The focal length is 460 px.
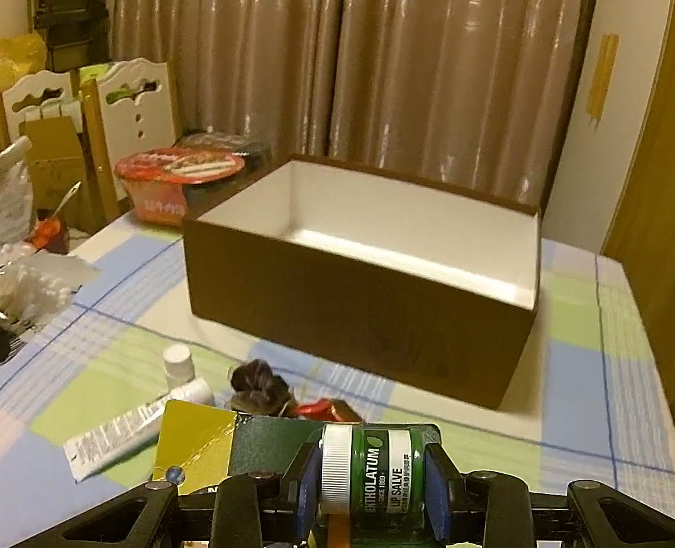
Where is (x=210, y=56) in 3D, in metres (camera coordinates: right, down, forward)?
(-0.499, -0.857, 1.651)

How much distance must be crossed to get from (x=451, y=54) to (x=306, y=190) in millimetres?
1090

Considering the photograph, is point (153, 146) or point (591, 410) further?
point (153, 146)

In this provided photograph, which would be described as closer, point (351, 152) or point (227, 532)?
point (227, 532)

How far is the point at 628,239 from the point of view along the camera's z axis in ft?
2.33

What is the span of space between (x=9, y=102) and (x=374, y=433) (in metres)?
1.65

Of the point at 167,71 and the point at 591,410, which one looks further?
the point at 167,71

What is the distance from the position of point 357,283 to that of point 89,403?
0.27 m

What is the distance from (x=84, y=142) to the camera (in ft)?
3.77

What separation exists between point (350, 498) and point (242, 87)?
179.1 cm

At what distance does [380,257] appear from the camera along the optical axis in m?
0.64

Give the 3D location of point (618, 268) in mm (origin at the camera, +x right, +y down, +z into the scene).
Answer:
(465, -24, 686)

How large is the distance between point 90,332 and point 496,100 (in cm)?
140.4

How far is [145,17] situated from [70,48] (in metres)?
0.35

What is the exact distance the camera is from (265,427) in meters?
0.16

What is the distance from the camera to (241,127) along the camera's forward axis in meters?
1.76

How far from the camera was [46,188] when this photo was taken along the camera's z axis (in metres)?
1.21

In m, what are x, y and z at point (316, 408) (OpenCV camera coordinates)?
(-0.017, 0.105, 0.358)

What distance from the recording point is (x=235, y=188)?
0.53 metres

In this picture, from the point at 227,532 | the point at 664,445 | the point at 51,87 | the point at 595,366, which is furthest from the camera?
the point at 51,87

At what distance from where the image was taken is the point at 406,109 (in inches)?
62.32

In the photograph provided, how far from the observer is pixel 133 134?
1.26 metres

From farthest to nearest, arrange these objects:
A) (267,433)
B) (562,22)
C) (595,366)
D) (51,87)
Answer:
1. (51,87)
2. (562,22)
3. (595,366)
4. (267,433)
